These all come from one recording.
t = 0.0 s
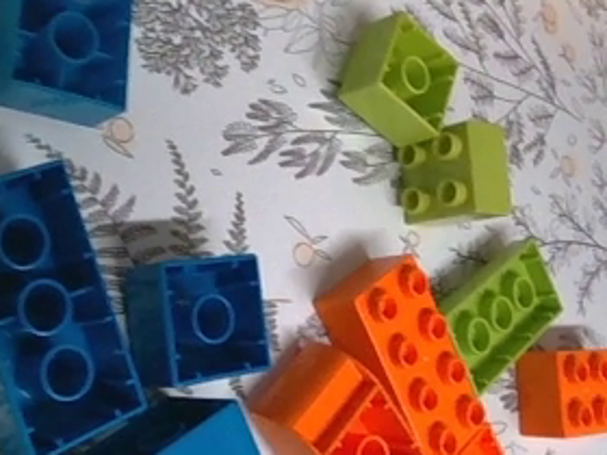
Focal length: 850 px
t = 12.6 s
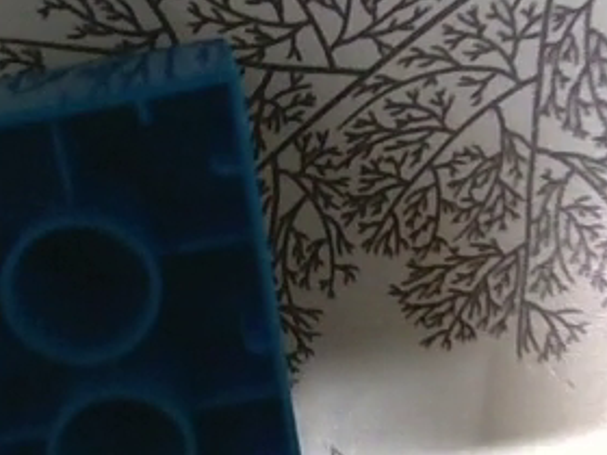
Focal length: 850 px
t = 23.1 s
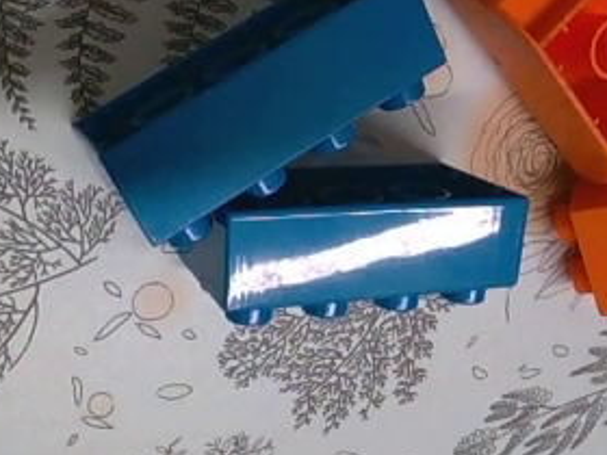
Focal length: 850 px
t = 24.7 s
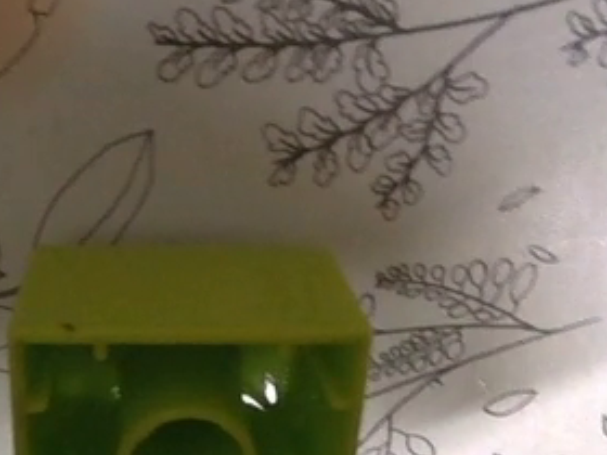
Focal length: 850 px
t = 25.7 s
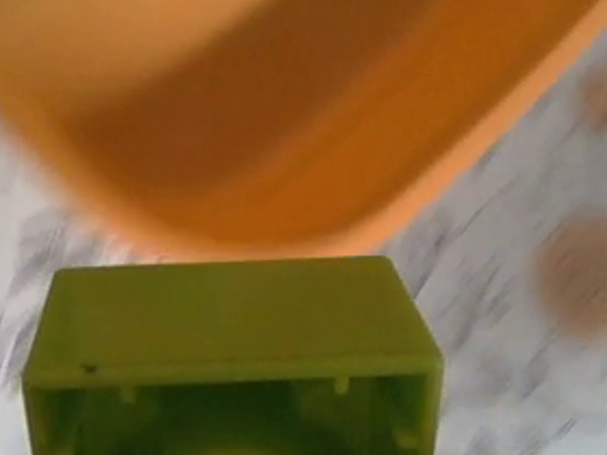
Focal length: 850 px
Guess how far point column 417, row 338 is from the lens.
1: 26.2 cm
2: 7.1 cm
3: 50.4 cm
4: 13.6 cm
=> 2
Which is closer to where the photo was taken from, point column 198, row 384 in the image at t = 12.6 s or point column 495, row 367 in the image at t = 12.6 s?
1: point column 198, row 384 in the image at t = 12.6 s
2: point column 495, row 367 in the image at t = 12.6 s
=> 1
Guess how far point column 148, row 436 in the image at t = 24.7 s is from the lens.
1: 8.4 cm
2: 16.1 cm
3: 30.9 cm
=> 1
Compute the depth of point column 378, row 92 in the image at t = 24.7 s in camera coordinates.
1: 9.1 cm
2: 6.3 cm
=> 1
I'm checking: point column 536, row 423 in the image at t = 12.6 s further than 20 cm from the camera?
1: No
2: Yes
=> 1
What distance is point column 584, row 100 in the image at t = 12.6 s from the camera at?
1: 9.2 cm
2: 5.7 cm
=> 1
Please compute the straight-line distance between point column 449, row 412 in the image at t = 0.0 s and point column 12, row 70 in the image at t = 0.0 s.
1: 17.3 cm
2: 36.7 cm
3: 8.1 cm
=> 1
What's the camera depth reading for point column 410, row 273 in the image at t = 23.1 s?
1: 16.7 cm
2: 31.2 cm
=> 1
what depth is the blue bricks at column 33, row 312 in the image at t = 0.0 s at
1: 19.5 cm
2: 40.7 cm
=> 1
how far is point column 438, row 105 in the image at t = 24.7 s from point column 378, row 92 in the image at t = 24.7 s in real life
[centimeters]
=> 0.7 cm
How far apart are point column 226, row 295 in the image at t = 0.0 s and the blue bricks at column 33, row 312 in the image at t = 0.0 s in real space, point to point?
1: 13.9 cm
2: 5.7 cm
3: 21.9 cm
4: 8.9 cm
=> 2
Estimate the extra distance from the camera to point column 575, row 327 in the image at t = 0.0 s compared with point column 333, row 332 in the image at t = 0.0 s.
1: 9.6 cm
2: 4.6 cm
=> 1
